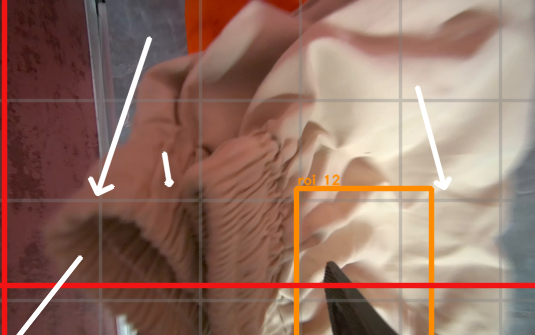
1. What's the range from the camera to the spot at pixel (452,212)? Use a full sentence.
The spot at pixel (452,212) is at a depth of 131 millimetres.
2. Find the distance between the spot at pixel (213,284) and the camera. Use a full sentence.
In camera coordinates, the spot at pixel (213,284) has a depth of 74 millimetres.
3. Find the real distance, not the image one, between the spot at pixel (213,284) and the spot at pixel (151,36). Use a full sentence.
The straight-line distance between the spot at pixel (213,284) and the spot at pixel (151,36) is 212 millimetres.
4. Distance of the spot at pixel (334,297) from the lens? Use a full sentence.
The camera is separated from the spot at pixel (334,297) by 81 millimetres.
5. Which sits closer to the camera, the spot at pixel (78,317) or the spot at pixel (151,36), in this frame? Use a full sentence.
Of the spot at pixel (78,317) and the spot at pixel (151,36), the one in front from the camera's view is the spot at pixel (151,36).
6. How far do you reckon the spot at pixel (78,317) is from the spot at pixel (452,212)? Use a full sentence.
Between the spot at pixel (78,317) and the spot at pixel (452,212), the distance is 374 millimetres.
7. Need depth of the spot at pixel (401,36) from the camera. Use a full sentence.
Measured from the camera, the spot at pixel (401,36) is 86 millimetres away.
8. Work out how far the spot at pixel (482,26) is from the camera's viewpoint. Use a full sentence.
The spot at pixel (482,26) lies at roughly 85 millimetres from the camera.
